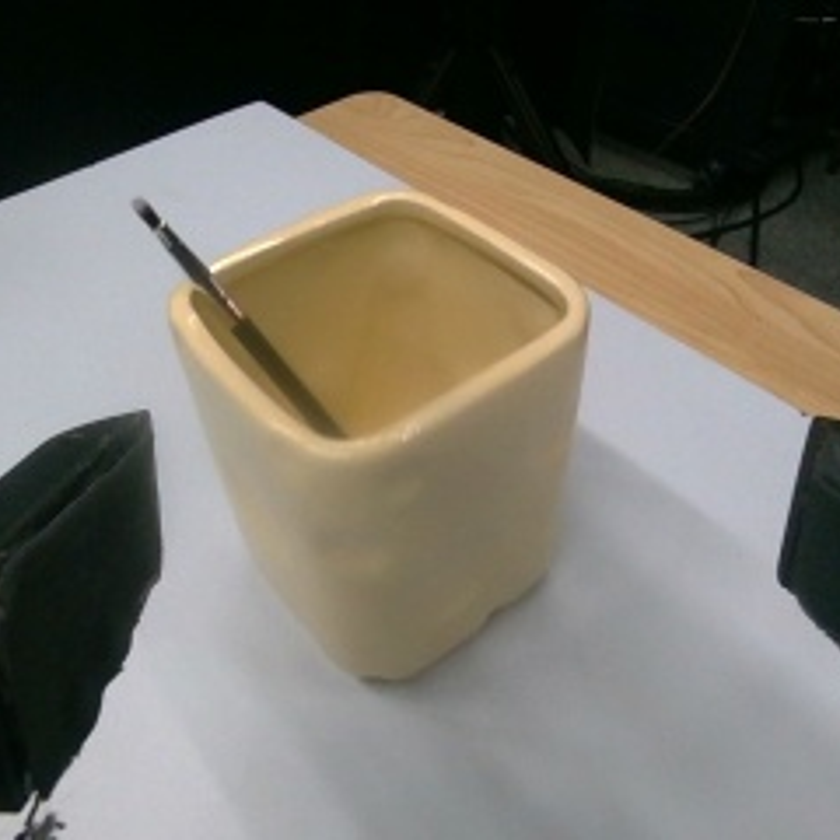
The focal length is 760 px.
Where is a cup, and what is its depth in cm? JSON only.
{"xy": [407, 456], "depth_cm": 15.5}
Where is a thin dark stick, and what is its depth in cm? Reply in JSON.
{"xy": [225, 306], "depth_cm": 19.2}
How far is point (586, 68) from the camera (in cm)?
153.2
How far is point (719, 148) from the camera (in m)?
1.495
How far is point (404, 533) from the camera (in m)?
0.170
